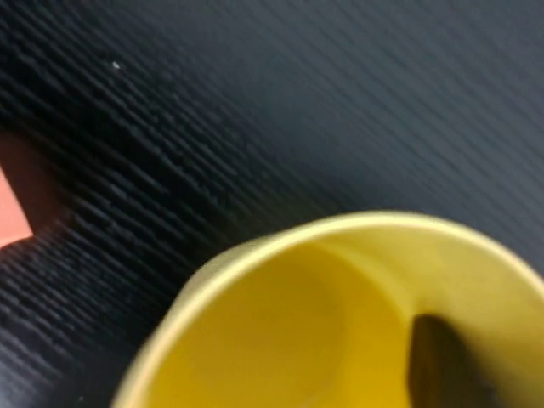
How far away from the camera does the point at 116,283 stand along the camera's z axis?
159 mm

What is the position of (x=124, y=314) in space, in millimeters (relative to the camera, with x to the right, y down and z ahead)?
(-43, 33, 160)

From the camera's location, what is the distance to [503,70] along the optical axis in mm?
165

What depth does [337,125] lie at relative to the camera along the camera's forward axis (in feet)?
0.53

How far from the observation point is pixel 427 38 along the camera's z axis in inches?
6.39

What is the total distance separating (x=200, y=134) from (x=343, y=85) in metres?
0.05

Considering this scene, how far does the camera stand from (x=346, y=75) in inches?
6.33

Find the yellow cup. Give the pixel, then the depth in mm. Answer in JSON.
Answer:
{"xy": [281, 339], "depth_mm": 163}

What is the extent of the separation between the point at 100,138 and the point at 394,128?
91mm

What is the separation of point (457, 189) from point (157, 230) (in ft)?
0.32

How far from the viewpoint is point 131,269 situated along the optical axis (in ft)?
0.52

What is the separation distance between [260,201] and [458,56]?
0.254ft

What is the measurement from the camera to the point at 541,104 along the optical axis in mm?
171

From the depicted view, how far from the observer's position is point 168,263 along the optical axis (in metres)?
0.16

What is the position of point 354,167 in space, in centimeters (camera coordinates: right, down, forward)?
(2.8, -1.3, 16.3)
